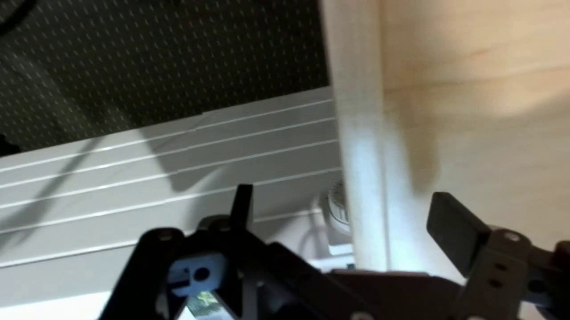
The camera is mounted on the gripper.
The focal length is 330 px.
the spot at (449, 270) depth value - 20.3 centimetres
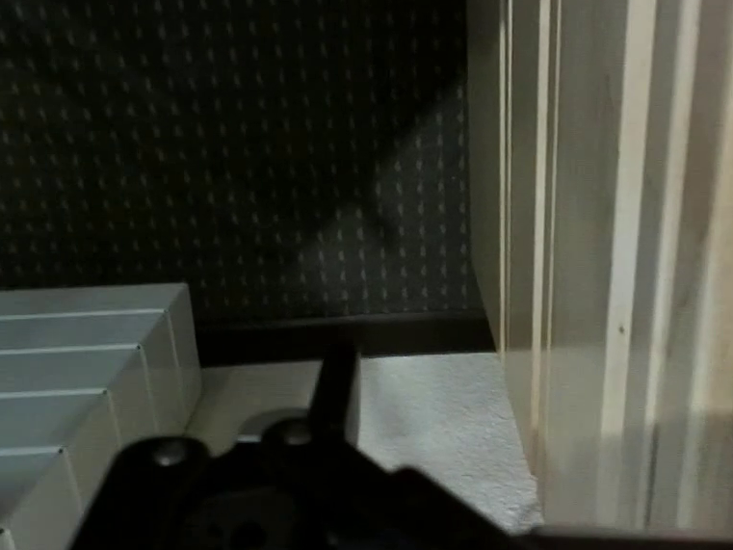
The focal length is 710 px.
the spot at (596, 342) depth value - 25.0 centimetres
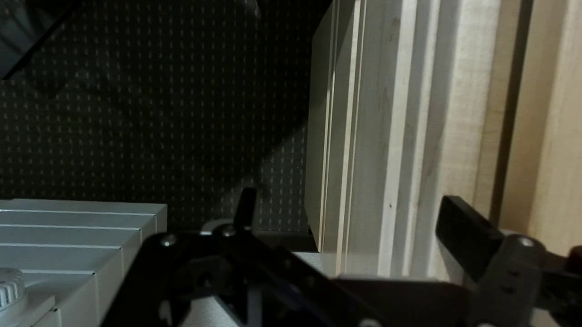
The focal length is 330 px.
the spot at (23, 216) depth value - 58.6 centimetres
